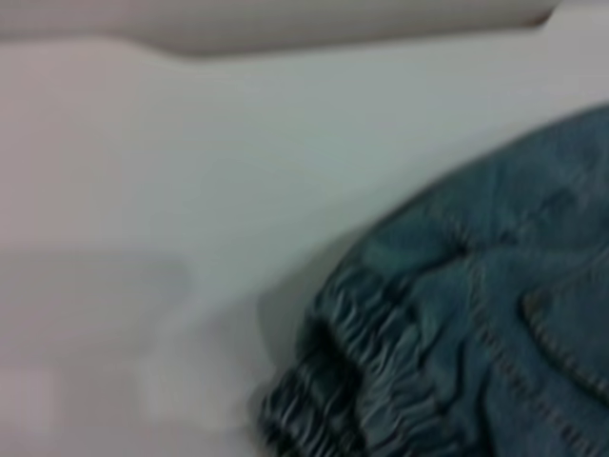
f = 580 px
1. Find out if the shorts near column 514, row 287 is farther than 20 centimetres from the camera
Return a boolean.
true
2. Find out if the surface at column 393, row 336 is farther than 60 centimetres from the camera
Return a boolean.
false
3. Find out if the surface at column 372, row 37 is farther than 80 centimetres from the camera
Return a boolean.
false
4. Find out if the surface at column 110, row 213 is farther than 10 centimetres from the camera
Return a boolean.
true
